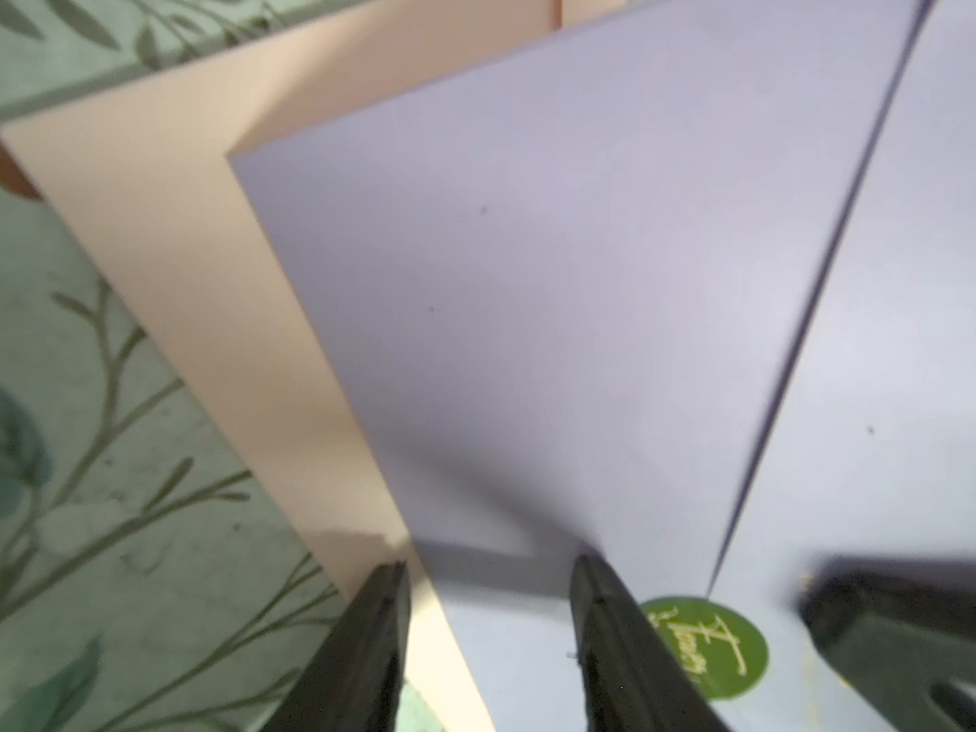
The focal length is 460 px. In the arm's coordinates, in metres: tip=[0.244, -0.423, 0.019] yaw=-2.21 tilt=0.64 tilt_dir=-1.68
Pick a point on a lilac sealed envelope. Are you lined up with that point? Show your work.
Lilac sealed envelope: at (589, 275)
Spot straight below the gripper: (503, 587)
Gap right in the image: about 0.003 m
Gap up in the image: about 0.062 m
Image right, in the arm's axes = (cos(yaw), sin(yaw)) = (cos(-2.21), sin(-2.21)) = (-0.597, -0.803)
Image up, in the arm's axes = (-sin(yaw), cos(yaw)) = (0.803, -0.597)
Move = gap right * image right + gap up * image up = 0.003 * (-0.597, -0.803) + 0.062 * (0.803, -0.597) = (0.048, -0.039) m
Goal = tip + move = (0.244, -0.423) + (0.048, -0.039) = (0.292, -0.462) m
Distance to move = sqrt(0.048^2 + (-0.039)^2) = 0.062 m
Lined up (within 0.02 m)? 0.062 >= 0.02, so no
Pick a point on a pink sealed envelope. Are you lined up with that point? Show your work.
Pink sealed envelope: at (160, 239)
Spot straight below the gripper: (503, 587)
Gap right in the image: about -0.052 m
Gap up in the image: about 0.066 m
Image right, in the arm's axes = (cos(yaw), sin(yaw)) = (cos(-2.21), sin(-2.21)) = (-0.597, -0.803)
Image up, in the arm's axes = (-sin(yaw), cos(yaw)) = (0.803, -0.597)
Move = gap right * image right + gap up * image up = -0.052 * (-0.597, -0.803) + 0.066 * (0.803, -0.597) = (0.084, 0.002) m
Goal = tip + move = (0.244, -0.423) + (0.084, 0.002) = (0.328, -0.421) m
Distance to move = sqrt(0.084^2 + 0.002^2) = 0.084 m
Lined up (within 0.02 m)? 0.084 >= 0.02, so no
